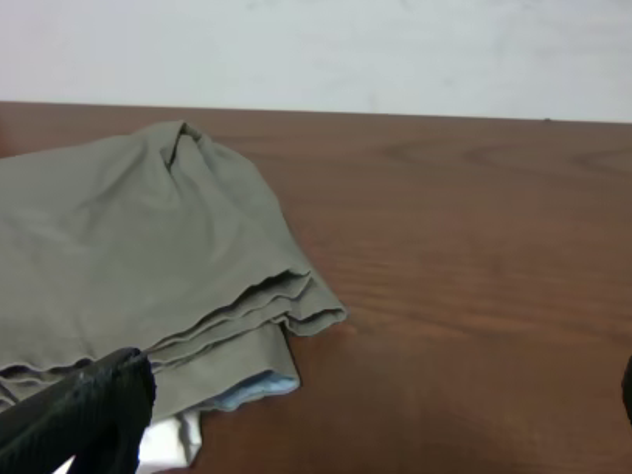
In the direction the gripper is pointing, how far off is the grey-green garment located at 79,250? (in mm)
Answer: around 180 mm
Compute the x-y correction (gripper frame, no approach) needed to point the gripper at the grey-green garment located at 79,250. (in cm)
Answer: left 18.4 cm, down 8.8 cm
